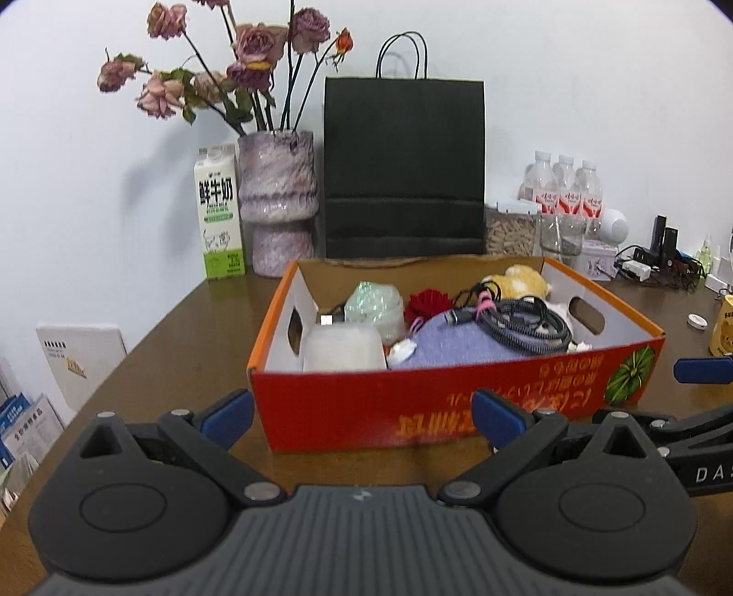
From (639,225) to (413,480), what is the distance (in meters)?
0.851

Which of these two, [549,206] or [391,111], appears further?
[549,206]

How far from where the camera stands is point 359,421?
20.6cm

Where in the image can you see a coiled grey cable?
[532, 326]

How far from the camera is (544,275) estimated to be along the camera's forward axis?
0.410 m

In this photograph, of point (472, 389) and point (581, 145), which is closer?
point (472, 389)

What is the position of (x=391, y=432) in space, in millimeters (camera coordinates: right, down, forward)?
(18, 82, 213)

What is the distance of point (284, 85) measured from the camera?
525 millimetres

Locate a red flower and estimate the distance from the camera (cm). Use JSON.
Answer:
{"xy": [429, 303], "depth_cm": 37.3}

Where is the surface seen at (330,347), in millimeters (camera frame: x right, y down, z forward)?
(-27, 33, 280)

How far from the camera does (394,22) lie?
1.575 feet

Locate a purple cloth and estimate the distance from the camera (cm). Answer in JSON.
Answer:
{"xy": [458, 349], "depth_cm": 26.5}

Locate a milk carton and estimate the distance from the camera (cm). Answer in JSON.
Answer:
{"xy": [220, 216], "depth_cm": 53.5}

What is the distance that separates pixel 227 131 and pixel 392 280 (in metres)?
0.457

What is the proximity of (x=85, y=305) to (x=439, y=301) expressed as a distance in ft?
2.966

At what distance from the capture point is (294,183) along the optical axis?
50.1 centimetres

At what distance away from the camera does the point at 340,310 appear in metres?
0.404

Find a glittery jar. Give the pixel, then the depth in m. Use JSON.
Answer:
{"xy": [374, 305], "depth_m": 0.324}

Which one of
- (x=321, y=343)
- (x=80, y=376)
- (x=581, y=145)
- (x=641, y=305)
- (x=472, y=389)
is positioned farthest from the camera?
(x=80, y=376)

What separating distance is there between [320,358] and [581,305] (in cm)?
29.2

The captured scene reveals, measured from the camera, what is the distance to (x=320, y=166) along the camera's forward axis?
567 millimetres

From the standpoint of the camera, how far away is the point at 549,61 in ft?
1.623

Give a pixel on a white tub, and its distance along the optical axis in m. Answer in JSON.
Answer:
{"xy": [344, 349], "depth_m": 0.276}
